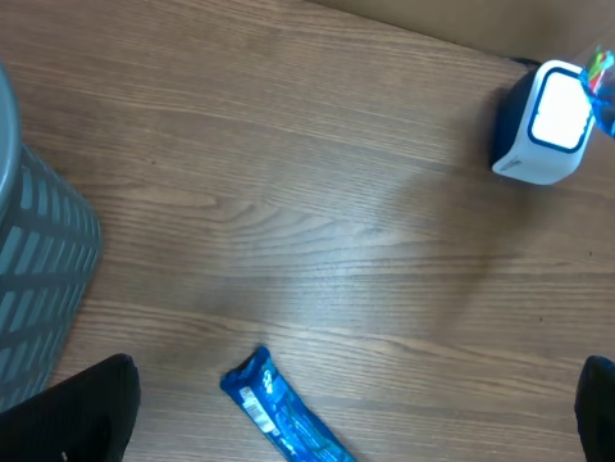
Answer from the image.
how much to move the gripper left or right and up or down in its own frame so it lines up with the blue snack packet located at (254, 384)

Left: 99 mm / down: 249 mm.

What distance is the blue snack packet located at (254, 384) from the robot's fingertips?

357 mm.

